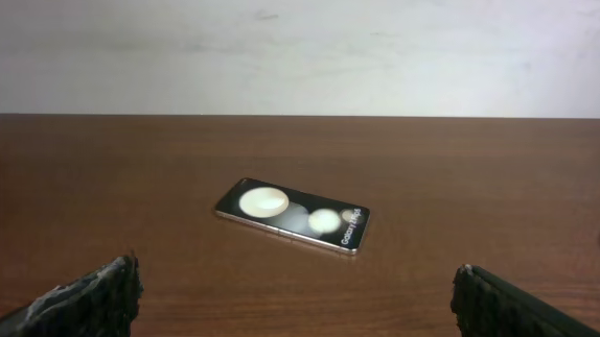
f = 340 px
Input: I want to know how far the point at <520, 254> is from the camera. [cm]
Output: The camera is 33.2 cm from the point at <520, 254>.
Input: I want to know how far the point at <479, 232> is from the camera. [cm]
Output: The camera is 36.1 cm from the point at <479, 232>.
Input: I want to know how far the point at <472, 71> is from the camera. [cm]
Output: The camera is 58.1 cm from the point at <472, 71>.
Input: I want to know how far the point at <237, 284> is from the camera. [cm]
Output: The camera is 30.6 cm from the point at <237, 284>.
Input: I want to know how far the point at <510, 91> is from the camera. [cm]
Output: The camera is 60.1 cm from the point at <510, 91>.
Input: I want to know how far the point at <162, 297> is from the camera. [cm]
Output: The camera is 29.4 cm from the point at <162, 297>.
